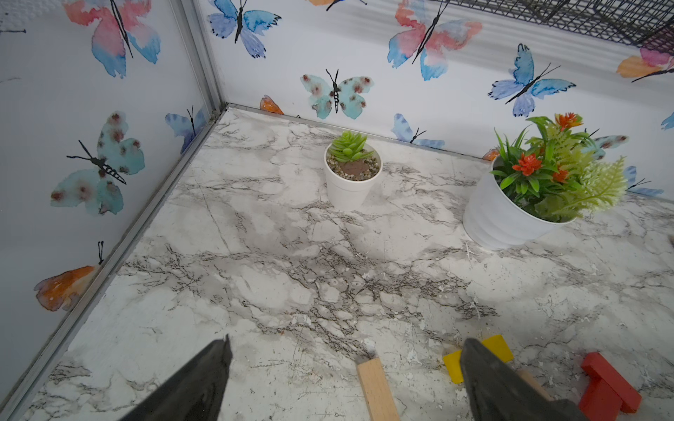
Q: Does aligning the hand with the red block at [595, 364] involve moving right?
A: yes
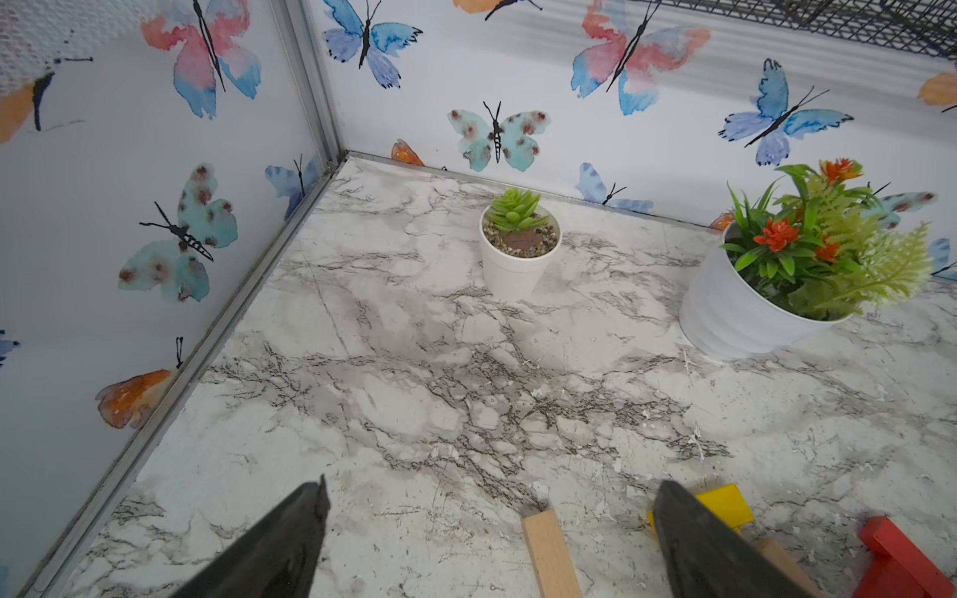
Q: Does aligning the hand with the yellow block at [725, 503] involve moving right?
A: yes
